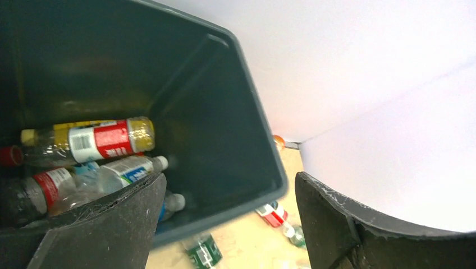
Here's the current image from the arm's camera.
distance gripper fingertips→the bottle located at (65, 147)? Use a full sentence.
Right now, the bottle located at (65, 147) is 39.2 centimetres from the gripper tips.

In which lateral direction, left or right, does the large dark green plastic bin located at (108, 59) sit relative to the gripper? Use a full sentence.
To center on the large dark green plastic bin, the arm must translate left.

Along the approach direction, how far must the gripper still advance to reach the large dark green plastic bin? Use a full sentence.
To be level with the large dark green plastic bin, the gripper must still advance 23.1 centimetres.

